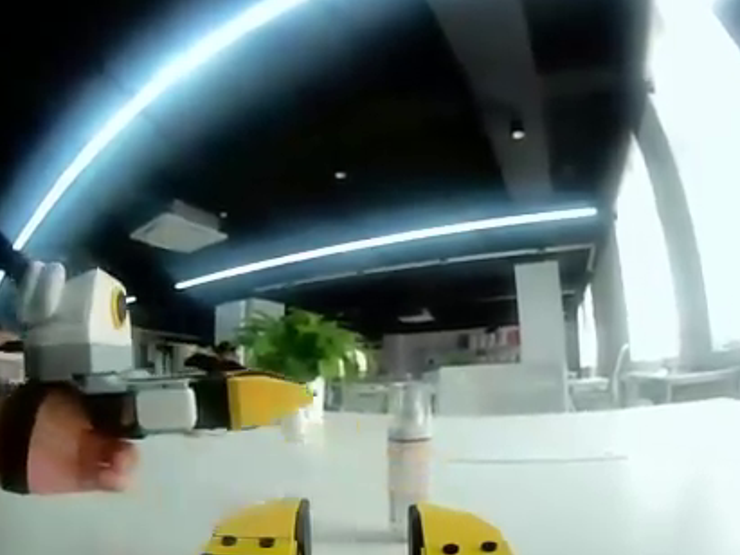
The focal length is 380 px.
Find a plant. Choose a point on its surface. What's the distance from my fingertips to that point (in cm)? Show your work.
Where the fingertips would meet: pixel (406, 478), depth ≈ 12.8 cm
Plant: pixel (297, 345), depth ≈ 95.7 cm
Ahead = object depth − fingertip depth = 95.7 − 12.8 = 82.9 cm
Right of the fingertips ≈ -20.6 cm
Down from the fingertips ≈ 0.1 cm
Distance = √(ahead² + right² + down²) = √(82.9² + (-20.6)² + 0.1²) = 85.4 cm
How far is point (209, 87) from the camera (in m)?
2.114
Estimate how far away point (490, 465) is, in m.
0.498
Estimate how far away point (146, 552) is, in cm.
19.7
